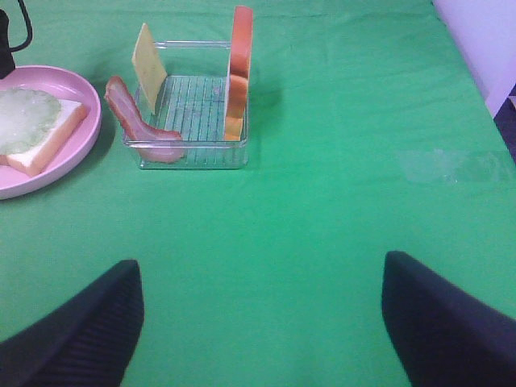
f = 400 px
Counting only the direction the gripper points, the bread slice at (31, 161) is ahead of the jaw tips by 0.317 m.
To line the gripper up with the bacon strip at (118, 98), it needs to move 0.137 m left.
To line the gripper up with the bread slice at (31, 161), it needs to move 0.236 m left.
